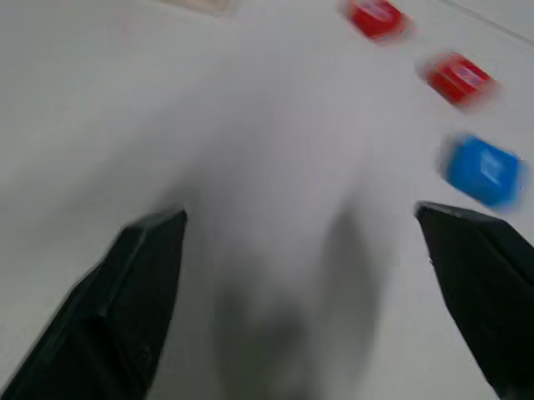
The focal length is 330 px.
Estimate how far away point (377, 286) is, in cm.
13.5
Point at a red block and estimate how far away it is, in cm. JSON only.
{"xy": [455, 77], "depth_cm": 19.8}
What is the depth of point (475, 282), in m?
0.073
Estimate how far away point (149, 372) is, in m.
0.070
